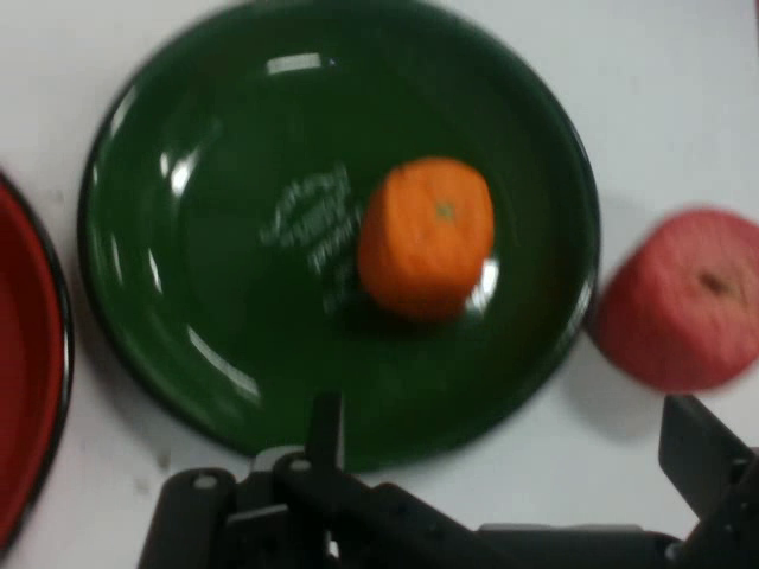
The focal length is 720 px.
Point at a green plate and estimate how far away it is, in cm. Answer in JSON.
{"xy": [202, 237], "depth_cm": 32.4}
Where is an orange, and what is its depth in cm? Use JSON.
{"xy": [426, 237], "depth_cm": 29.4}
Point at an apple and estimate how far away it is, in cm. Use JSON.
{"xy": [682, 301], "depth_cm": 28.6}
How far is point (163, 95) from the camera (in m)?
0.322
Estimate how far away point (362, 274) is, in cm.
31.7
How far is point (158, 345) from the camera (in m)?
0.290
